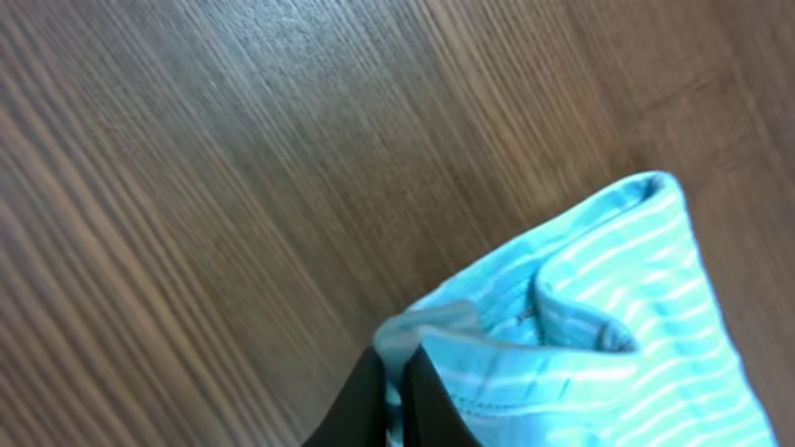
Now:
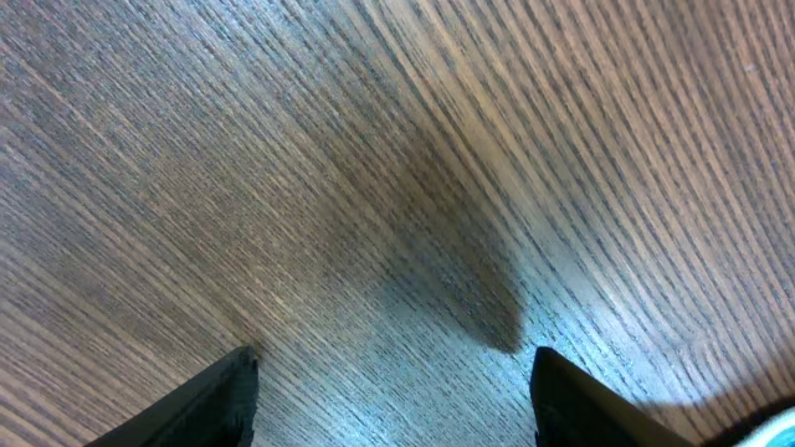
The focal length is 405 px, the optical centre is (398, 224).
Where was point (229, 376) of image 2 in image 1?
on the gripper
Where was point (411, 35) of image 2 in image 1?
out of view
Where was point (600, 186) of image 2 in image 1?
[499, 38]
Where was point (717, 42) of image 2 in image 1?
out of view
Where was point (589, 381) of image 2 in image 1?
on the gripper
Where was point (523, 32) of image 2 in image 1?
out of view
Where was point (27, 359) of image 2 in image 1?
[105, 104]
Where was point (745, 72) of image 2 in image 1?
out of view
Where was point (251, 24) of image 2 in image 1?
out of view
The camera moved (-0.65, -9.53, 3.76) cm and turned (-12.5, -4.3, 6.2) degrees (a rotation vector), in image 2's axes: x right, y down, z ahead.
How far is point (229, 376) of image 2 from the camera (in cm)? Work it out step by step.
In image 1: it moves with the camera, so can't triangulate
Depth by eye ≈ 7.9 cm
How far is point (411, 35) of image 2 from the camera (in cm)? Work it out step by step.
In image 1: out of view, so can't triangulate
Depth by eye ≈ 7.8 cm
